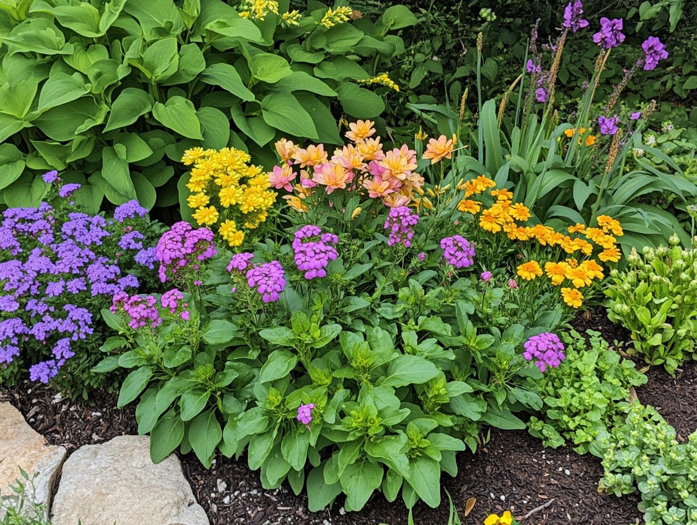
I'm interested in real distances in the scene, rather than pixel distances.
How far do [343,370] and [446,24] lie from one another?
370 cm

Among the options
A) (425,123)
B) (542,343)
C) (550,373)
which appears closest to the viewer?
(542,343)

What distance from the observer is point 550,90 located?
3117 mm

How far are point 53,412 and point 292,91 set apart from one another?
207 centimetres

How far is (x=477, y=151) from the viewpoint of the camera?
12.3 ft

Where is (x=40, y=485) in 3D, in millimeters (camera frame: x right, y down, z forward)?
(-1172, 847, 2203)

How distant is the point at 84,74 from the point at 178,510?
2.21 metres

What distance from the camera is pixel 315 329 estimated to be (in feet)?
6.93

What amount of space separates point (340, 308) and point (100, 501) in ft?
3.72

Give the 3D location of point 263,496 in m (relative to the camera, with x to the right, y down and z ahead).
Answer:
(-0.32, 0.89, 2.20)

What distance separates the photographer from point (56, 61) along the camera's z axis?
305 cm

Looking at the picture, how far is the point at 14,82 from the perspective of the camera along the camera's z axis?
2982 millimetres

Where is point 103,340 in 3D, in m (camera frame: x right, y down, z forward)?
(-1.11, 0.35, 2.62)

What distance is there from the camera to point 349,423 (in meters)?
1.96

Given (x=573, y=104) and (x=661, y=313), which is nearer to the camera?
(x=661, y=313)

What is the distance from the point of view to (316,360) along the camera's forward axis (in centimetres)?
222

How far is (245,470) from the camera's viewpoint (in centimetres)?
228

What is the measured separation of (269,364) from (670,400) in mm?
1778

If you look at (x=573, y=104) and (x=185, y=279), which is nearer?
(x=185, y=279)

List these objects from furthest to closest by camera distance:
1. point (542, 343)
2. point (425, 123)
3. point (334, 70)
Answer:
point (425, 123) > point (334, 70) > point (542, 343)

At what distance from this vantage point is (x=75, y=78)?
2887 millimetres

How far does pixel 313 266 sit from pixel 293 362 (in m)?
0.38

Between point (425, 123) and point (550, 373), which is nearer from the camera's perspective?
point (550, 373)
